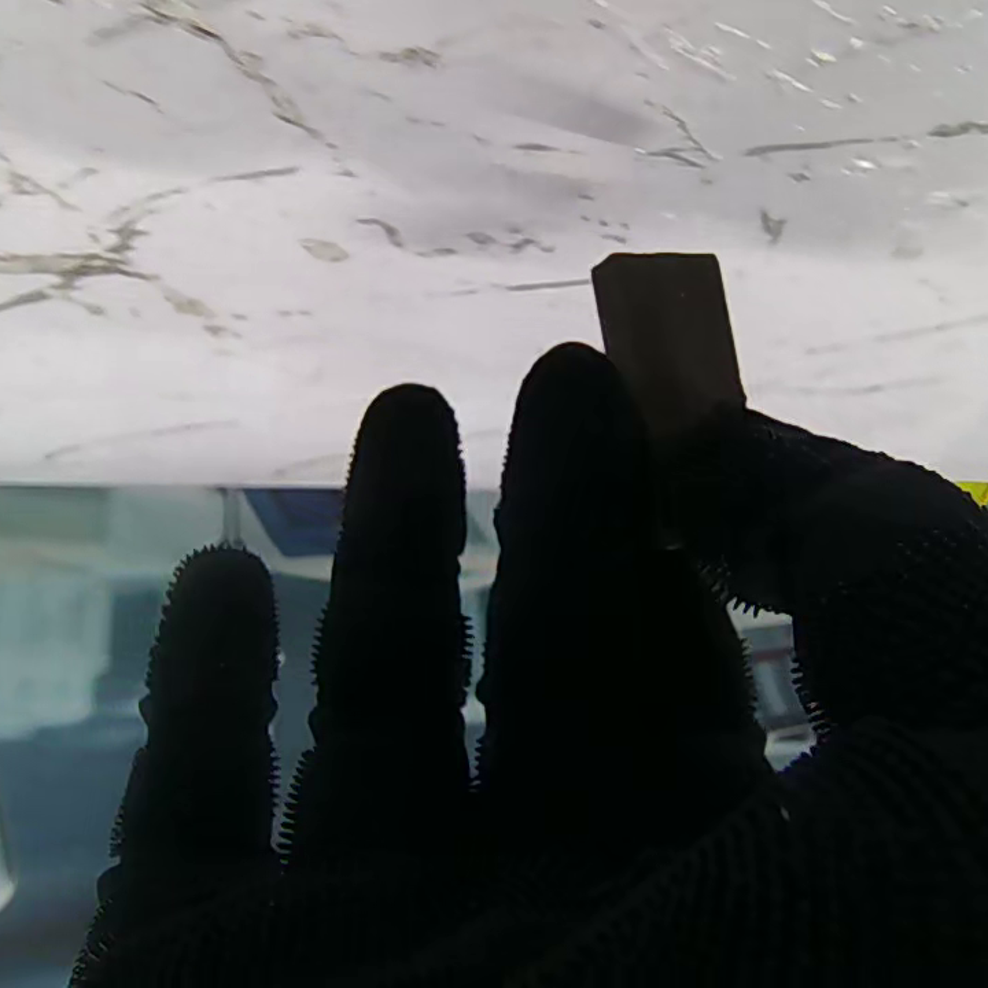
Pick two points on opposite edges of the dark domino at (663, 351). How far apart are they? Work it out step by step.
Actual size ≈ 1.9 cm
Opposite edges: (612, 362), (733, 337)
Apparent size = √((733 − 612)² + (362 − 337)²) = 124 px
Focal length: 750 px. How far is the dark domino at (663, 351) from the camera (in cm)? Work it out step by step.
Distance from the camera = focal length × actual size ÷ apparent size = 750 × 1.9 ÷ 124 = 11.5 cm
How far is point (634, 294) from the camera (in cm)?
11.3
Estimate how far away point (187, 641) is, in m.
0.118
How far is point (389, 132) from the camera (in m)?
0.111
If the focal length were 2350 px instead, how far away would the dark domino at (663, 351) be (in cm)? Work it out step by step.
Distance from the camera = focal length × actual size ÷ apparent size = 2350 × 1.9 ÷ 124 = 36.0 cm
